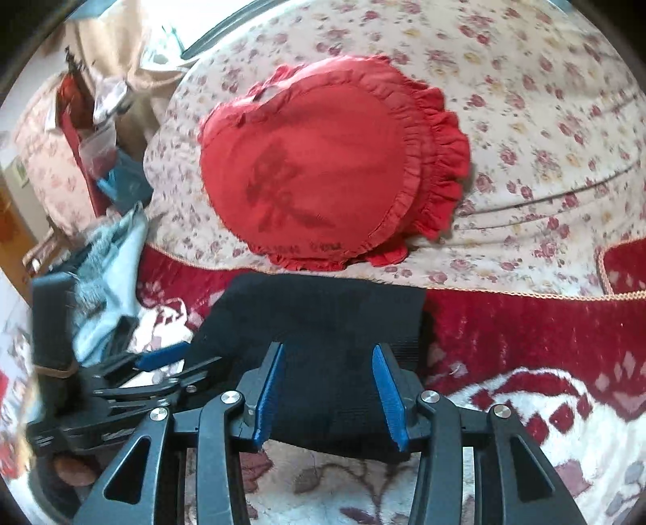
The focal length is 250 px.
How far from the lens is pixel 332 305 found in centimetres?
20.2

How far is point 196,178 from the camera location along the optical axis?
53.3cm

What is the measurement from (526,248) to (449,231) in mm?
130

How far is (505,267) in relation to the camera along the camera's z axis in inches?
11.12

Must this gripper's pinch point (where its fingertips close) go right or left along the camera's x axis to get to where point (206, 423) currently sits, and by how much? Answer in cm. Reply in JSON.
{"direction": "left", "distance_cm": 3.8}

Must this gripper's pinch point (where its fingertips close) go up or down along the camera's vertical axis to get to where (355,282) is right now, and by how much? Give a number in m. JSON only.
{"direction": "up", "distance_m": 0.040}

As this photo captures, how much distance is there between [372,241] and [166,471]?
31.5cm

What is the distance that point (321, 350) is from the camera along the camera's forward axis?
184 mm

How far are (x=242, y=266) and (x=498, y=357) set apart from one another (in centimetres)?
45.3

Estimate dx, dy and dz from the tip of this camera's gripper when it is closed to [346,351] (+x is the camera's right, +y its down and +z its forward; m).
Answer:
(0.014, 0.011, 0.048)

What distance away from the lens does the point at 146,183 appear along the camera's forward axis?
31.30 inches

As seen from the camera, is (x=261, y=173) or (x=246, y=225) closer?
(x=261, y=173)

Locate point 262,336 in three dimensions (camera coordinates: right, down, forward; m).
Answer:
(-0.053, 0.042, 0.204)

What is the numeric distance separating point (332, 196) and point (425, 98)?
6.75 inches

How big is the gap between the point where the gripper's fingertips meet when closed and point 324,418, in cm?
5.5

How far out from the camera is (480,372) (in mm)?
165

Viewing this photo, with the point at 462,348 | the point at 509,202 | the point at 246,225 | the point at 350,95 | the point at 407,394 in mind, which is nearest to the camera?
the point at 407,394

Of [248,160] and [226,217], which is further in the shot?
[226,217]

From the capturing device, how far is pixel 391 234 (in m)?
0.30

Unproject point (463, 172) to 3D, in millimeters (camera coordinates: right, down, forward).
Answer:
(169, -139, 246)

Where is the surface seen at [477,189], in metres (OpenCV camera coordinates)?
(0.211, -0.134, 0.279)

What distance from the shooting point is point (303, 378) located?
0.17 metres

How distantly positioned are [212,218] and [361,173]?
1.392 feet

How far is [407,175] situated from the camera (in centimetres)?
25.0

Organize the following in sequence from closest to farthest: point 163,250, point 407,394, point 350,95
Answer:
point 407,394 → point 350,95 → point 163,250

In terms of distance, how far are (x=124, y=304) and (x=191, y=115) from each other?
501mm

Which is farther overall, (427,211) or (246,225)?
(246,225)
